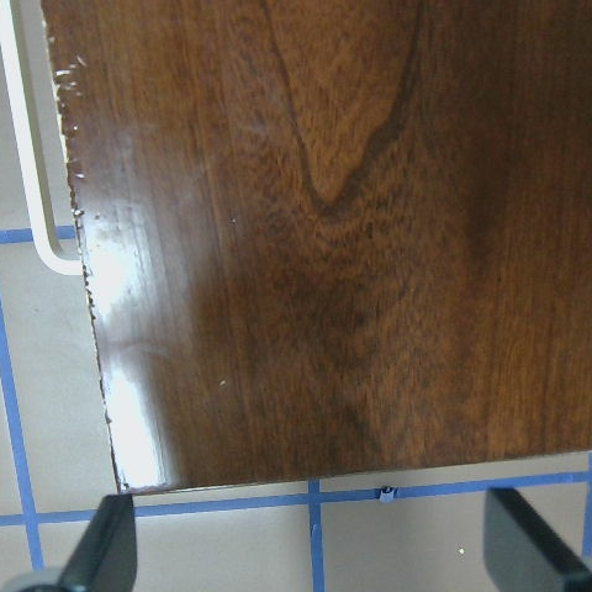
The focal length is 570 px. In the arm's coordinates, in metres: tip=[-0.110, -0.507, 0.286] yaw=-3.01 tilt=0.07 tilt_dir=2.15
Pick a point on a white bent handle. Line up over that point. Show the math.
White bent handle: pixel (48, 239)
Where the gripper would land: (286, 400)
Error right in the picture: about -0.116 m
Error up in the picture: about 0.066 m
Picture right, in the arm's axes = (cos(yaw), sin(yaw)) = (cos(-3.01), sin(-3.01)) = (-0.991, -0.131)
Picture up, in the arm's axes = (-sin(yaw), cos(yaw)) = (0.131, -0.991)
Move = error right * picture right + error up * picture up = -0.116 * (-0.991, -0.131) + 0.066 * (0.131, -0.991) = (0.124, -0.050) m
Target = tip + move = (-0.110, -0.507) + (0.124, -0.050) = (0.014, -0.557) m
Length of the move = sqrt(0.124^2 + (-0.050)^2) = 0.134 m
Lined up before moving (within 0.02 m)? 0.134 >= 0.02, so no
